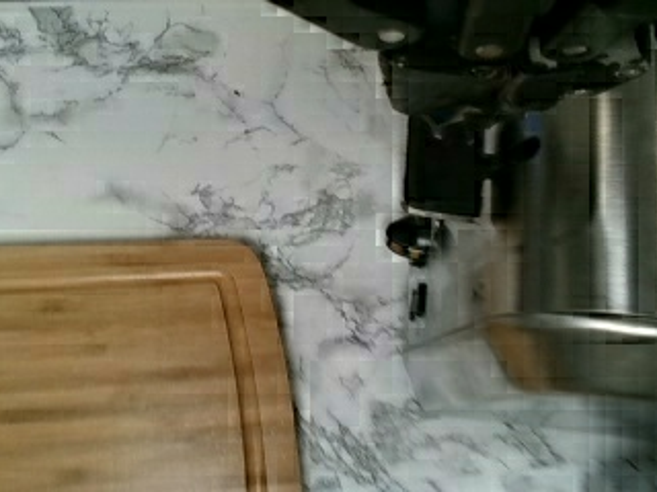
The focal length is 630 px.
[request] the depth at the lever at pixel x=444, y=177? (in inches)
[reply] The lever at pixel x=444, y=177 sits 8.5 inches from the camera.
[request] the depth at the spot at pixel x=401, y=437? (in inches)
[reply] The spot at pixel x=401, y=437 sits 13.2 inches from the camera.
[request] the depth at the spot at pixel x=152, y=107? (in inches)
[reply] The spot at pixel x=152, y=107 sits 14.7 inches from the camera.
[request] the depth at the spot at pixel x=109, y=230? (in inches)
[reply] The spot at pixel x=109, y=230 sits 14.0 inches from the camera.
